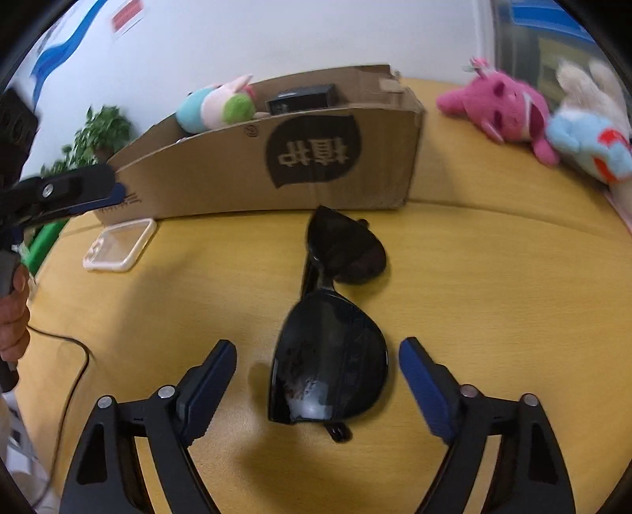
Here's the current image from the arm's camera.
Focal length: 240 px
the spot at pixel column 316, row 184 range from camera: 6.7 inches
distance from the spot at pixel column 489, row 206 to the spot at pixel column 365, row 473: 8.9 inches
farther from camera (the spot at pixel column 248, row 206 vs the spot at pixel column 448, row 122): the spot at pixel column 448, row 122
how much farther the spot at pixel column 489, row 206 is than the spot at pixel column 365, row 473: 3.5 inches
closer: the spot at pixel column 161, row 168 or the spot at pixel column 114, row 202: the spot at pixel column 114, row 202
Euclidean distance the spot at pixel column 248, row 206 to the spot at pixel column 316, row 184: 2.7 inches
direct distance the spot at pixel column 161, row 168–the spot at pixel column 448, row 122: 15.9 inches
